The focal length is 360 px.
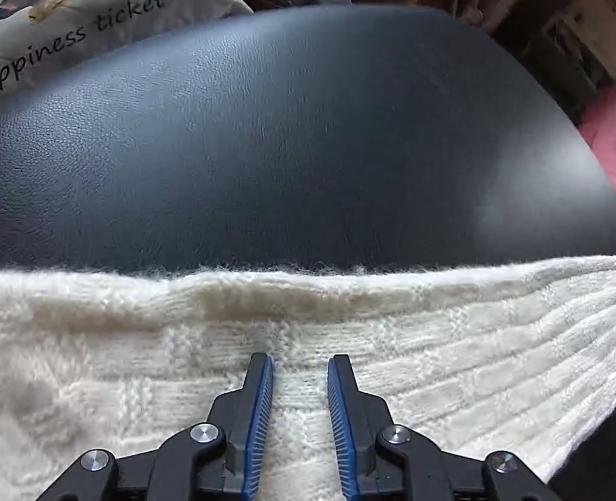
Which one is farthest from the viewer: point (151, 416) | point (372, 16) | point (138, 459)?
point (372, 16)

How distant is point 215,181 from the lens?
15.7 centimetres

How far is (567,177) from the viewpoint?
0.281 m

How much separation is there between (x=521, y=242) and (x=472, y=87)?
0.154 m

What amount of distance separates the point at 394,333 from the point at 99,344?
11.0 cm

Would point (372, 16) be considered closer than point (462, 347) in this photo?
No

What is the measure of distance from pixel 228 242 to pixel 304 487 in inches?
3.91

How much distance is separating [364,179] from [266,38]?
12.2 centimetres

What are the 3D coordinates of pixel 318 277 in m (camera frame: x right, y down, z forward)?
(0.004, 0.010, 0.137)

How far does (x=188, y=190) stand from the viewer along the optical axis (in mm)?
151

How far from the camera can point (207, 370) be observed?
110 mm

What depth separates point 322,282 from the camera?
0.136m

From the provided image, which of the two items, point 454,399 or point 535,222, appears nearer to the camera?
point 454,399

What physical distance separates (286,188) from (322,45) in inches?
5.13

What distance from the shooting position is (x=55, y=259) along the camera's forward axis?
0.393 ft

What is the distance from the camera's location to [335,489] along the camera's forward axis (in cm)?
10.6

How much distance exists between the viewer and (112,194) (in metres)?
0.138

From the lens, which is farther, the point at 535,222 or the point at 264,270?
the point at 535,222

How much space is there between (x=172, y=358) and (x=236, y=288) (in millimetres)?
32

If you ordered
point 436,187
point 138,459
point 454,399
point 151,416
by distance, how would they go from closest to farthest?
point 138,459 < point 151,416 < point 454,399 < point 436,187

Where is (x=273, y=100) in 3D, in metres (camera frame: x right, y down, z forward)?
(-0.019, -0.083, 0.188)

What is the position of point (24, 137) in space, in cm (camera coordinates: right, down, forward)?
(-14.0, -5.8, 13.2)

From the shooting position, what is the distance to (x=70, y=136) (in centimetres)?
14.1
